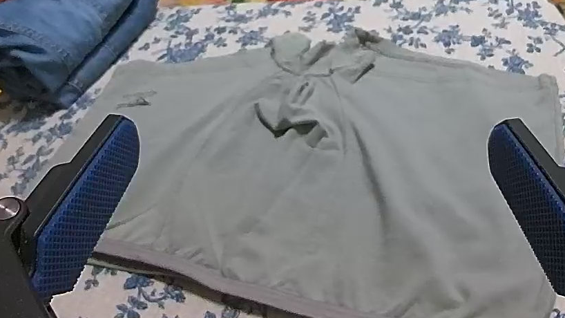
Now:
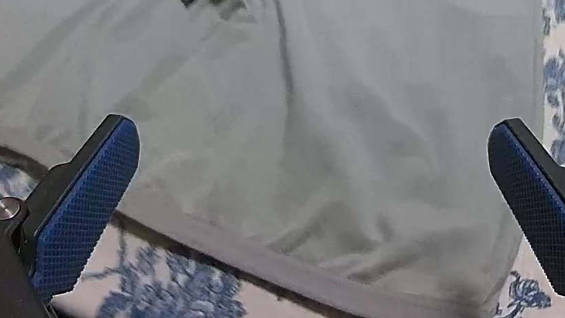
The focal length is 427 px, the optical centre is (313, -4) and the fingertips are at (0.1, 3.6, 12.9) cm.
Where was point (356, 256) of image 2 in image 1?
[447, 312]
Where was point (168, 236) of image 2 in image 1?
[305, 315]
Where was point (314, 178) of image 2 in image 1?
[409, 266]
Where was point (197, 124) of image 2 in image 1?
[311, 235]
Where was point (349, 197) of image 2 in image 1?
[436, 275]
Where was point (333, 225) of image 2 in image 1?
[428, 295]
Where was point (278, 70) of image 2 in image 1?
[366, 188]
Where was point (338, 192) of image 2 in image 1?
[427, 273]
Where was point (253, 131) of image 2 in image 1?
[357, 237]
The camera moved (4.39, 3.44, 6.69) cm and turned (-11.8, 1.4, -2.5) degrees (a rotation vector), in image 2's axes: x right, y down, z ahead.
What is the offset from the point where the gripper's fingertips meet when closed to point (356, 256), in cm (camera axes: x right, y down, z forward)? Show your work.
Same point in image 1: (447, 312)
Lens distortion: too large to triangulate
Estimated depth ≈ 13.6 cm
Right of the camera ≈ 1.6 cm
Down from the camera ≈ 9.6 cm
Offset = (right, down, depth) - fingertips = (1.6, 9.6, 13.6) - (0.1, 3.6, 12.9) = (1.5, 6.0, 0.7) cm
If I closed now, would that point be between the fingertips? no
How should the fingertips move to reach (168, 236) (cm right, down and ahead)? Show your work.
Same point in image 1: (305, 315)
Lens distortion: too large to triangulate
Estimated depth ≈ 14.5 cm
Right of the camera ≈ -5.8 cm
Down from the camera ≈ 9.6 cm
Offset = (right, down, depth) - fingertips = (-5.8, 9.6, 14.5) - (0.1, 3.6, 12.9) = (-5.9, 6.0, 1.6) cm
If I closed now, would that point be between the fingertips? no
